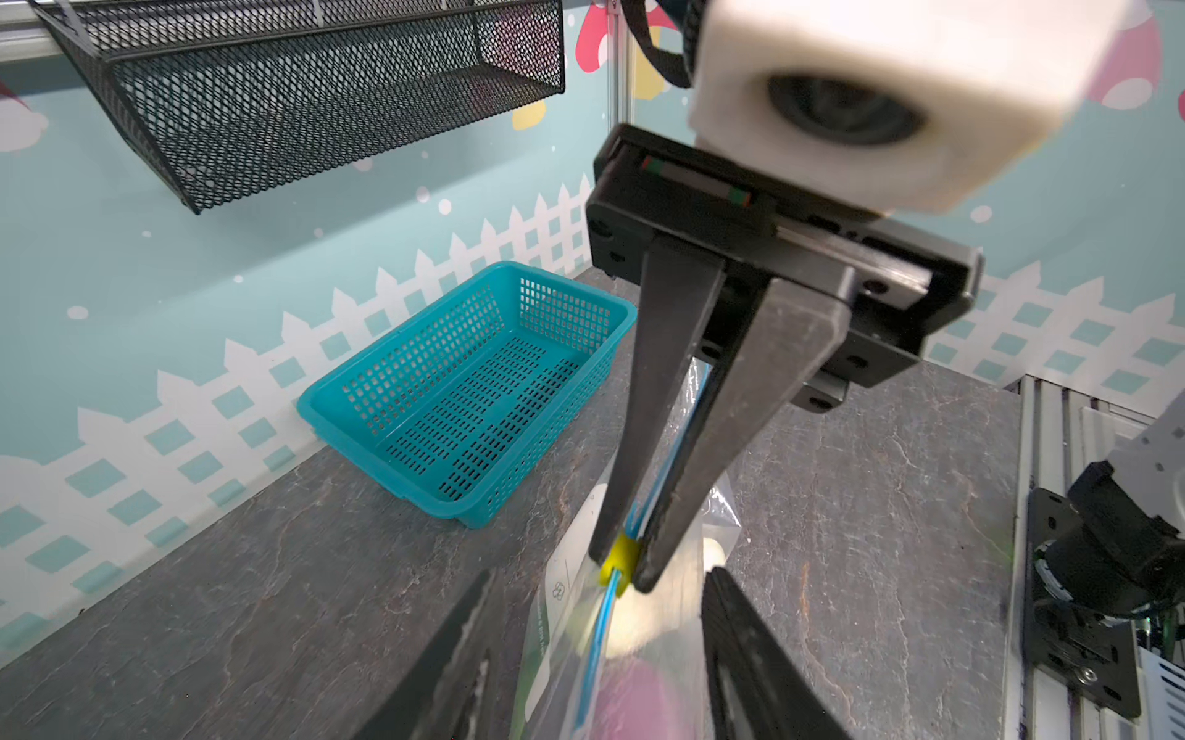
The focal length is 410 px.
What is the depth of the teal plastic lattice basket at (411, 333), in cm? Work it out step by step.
True size ≈ 24.9 cm
Edge pixels: (411, 319), (557, 437)
Size in pixels = √((557 - 411)² + (437 - 319)²) = 188 px
Distance = focal length × true size / size in pixels = 410 × 24.9 / 188 = 54.3 cm
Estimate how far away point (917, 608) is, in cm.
39.1
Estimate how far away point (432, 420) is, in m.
0.567
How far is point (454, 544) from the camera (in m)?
0.447
